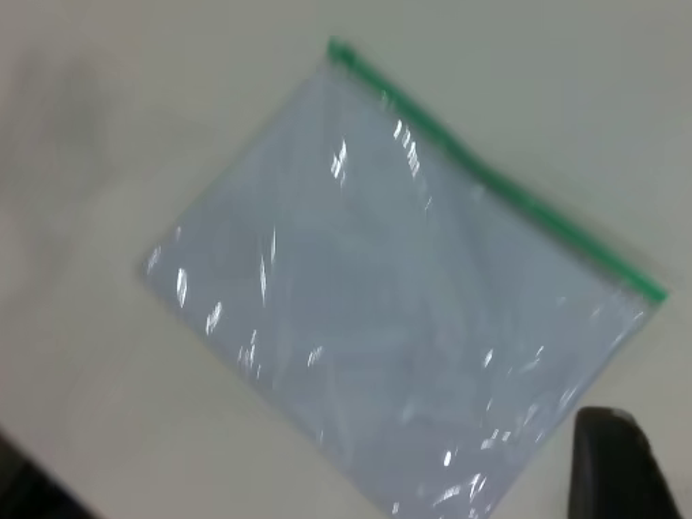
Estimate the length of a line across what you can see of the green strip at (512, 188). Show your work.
Real size ≈ 31.4 cm
Opposite edges: (328, 47), (660, 302)
Size in pixels = √((660 − 328)² + (302 − 47)²) = 419 px
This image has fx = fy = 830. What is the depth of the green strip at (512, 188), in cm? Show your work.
Depth = focal length × real size ÷ size in pixels = 830 × 31.4 ÷ 419 = 62.2 cm
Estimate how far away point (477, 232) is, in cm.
59.9
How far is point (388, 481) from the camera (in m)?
0.568
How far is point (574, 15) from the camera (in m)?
0.629
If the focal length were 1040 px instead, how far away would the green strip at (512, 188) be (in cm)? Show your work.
Depth = focal length × real size ÷ size in pixels = 1040 × 31.4 ÷ 419 = 77.9 cm
